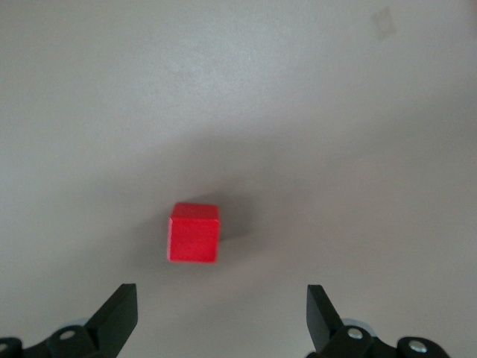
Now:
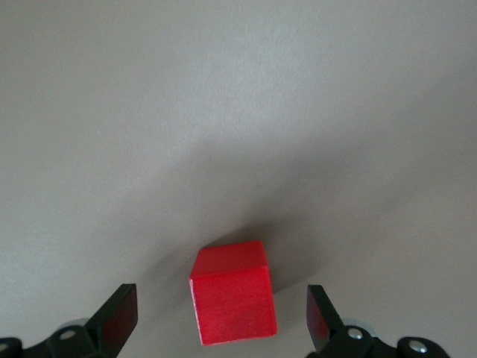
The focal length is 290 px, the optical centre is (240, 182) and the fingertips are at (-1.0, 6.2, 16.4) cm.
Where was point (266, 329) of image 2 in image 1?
[210, 258]
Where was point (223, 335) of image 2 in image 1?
[182, 256]
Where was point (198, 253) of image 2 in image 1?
[175, 203]
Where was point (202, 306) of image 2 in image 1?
[174, 236]
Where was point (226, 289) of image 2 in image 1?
[191, 229]
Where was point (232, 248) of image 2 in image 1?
[198, 206]
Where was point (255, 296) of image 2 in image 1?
[208, 236]
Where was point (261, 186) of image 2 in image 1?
[229, 165]
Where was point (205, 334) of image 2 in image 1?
[172, 253]
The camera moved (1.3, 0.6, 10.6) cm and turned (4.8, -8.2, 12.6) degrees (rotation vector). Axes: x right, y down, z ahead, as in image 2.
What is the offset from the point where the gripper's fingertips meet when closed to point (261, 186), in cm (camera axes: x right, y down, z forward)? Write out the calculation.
In image 1: (229, 165)
Lens distortion: small
With the camera's turn undone = (229, 165) rotated by (-4.8, 8.2, -12.6) degrees = (270, 187)
Shift in x = 270 - 261 = 9 px, too small to triangulate
Depth by eye ~ 21.2 cm
Right of the camera = (x - centre x) * depth / focal length = (261 - 240) * 21.2 / 290 = 1.5 cm
Down from the camera = (y - centre y) * depth / focal length = (186 - 182) * 21.2 / 290 = 0.3 cm
Offset = (right, down, depth) - fingertips = (1.5, 0.3, 21.2) - (-1.0, 6.2, 16.4) = (2.5, -5.9, 4.8) cm
Between the fingers? no
